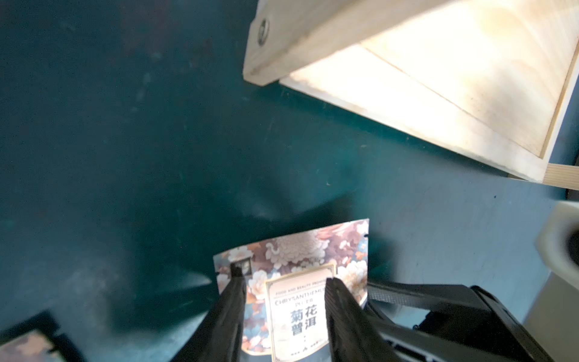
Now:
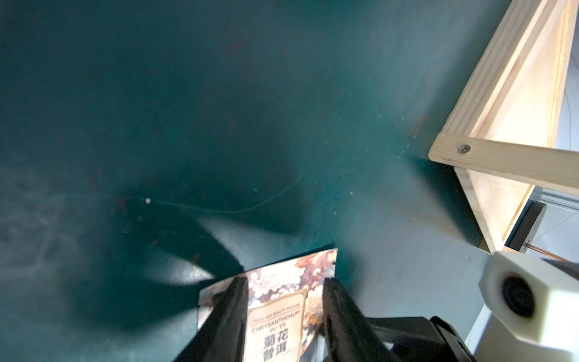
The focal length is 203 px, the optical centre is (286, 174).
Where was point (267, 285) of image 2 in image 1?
moved
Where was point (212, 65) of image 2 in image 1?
out of view
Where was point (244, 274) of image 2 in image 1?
moved
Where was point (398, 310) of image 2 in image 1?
hidden
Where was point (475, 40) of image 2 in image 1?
out of view
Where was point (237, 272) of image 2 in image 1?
moved
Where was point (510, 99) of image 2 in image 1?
out of view
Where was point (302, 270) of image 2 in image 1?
moved
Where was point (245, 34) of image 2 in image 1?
out of view
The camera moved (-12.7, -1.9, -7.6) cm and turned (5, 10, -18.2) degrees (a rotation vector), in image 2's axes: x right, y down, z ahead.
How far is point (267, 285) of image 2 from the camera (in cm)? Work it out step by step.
Match in image 1: it moved, so can't triangulate
Depth: about 10.1 cm
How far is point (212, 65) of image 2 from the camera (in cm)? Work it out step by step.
Match in image 1: out of view, so can't triangulate
Depth: about 6.5 cm
